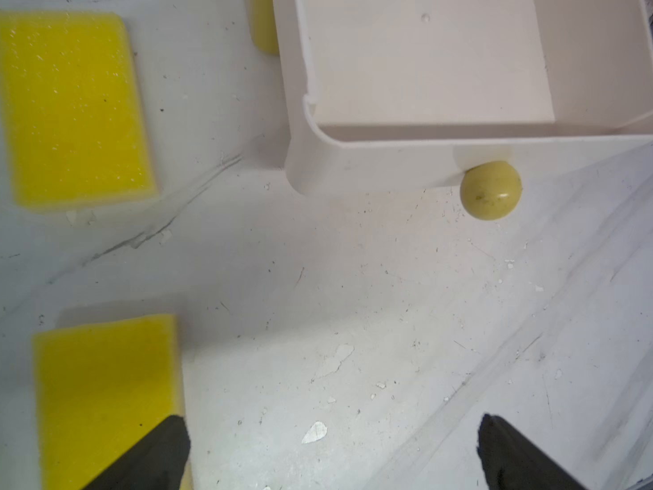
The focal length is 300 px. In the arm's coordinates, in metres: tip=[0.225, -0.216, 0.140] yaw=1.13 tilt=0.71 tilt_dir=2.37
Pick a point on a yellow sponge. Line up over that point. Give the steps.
Yellow sponge: at (69, 111)
Going straight down, the gripper lands at: (290, 373)
Gap right in the image ≈ -0.141 m
Gap up in the image ≈ 0.150 m
Image right, in the arm's axes = (cos(yaw), sin(yaw)) = (cos(1.13), sin(1.13)) = (0.427, 0.904)
Image up, in the arm's axes = (-sin(yaw), cos(yaw)) = (-0.904, 0.427)
Move = gap right × image right + gap up × image up = -0.141 × (0.427, 0.904) + 0.150 × (-0.904, 0.427) = (-0.196, -0.063) m
Goal = tip + move = (0.225, -0.216) + (-0.196, -0.063) = (0.029, -0.279) m
Length of the move = √((-0.196)² + (-0.063)²) = 0.206 m
Already lined up (within 0.02 m)? 0.206 ≥ 0.02, so no
